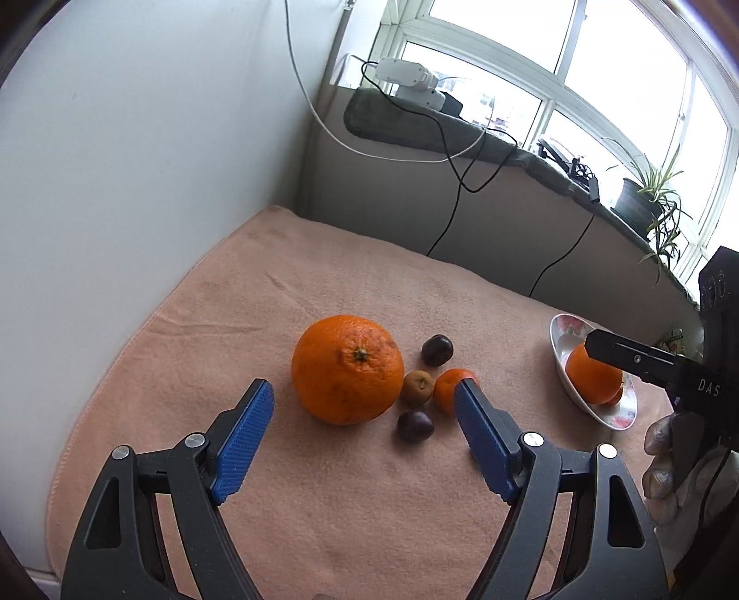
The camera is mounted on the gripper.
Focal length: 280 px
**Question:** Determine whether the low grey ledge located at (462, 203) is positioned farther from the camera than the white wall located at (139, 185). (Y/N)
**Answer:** Y.

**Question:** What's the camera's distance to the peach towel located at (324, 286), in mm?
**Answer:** 274 mm.

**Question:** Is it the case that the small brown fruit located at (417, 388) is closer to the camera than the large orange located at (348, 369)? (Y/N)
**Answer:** N.

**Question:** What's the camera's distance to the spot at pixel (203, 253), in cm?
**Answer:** 24.4 cm.

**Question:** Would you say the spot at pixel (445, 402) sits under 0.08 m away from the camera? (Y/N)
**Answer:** N.

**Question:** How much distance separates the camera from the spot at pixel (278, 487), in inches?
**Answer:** 5.3 in.

